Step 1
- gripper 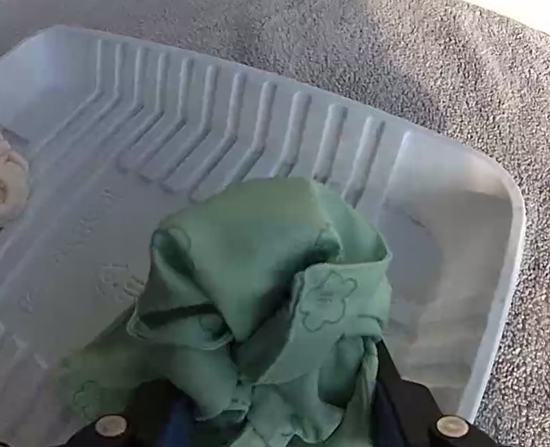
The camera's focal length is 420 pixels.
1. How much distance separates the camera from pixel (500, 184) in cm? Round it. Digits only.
13
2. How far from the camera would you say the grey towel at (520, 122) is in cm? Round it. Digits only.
20
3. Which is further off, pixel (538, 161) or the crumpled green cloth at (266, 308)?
pixel (538, 161)
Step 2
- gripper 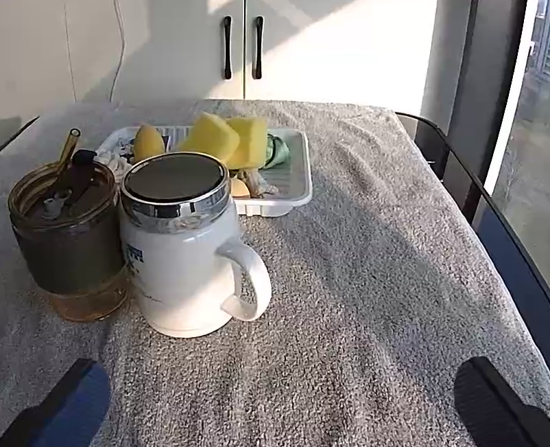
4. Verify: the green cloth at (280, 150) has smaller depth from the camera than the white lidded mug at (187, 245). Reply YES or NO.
NO.
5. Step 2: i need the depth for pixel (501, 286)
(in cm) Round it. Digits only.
36
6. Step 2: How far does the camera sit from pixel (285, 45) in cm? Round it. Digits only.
79
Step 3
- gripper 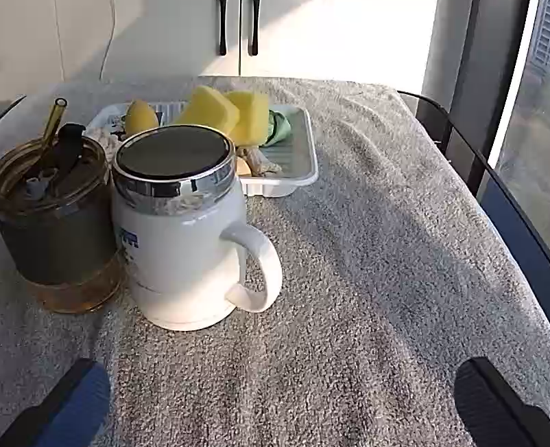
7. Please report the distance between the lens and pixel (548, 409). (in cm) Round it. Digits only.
23
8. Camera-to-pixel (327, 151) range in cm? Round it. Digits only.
50
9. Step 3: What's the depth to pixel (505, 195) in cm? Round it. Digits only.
46
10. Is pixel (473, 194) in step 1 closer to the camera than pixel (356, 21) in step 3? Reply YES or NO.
YES.
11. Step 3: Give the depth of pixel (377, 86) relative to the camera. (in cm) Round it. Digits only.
72
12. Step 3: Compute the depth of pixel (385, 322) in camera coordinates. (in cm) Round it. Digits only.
29
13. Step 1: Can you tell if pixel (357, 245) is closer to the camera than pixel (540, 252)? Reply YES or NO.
YES.
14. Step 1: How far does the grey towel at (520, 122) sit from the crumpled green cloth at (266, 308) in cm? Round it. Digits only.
19
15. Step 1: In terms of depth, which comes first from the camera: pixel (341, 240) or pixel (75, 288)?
pixel (341, 240)
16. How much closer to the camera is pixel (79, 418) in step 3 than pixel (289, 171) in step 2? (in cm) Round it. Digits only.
44
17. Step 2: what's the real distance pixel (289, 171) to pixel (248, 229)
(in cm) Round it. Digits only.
13
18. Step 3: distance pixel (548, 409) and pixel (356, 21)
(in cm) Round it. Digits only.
73
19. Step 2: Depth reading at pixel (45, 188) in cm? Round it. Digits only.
29
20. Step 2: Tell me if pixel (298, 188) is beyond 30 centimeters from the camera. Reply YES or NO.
YES.
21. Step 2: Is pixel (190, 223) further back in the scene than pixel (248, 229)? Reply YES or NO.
NO.
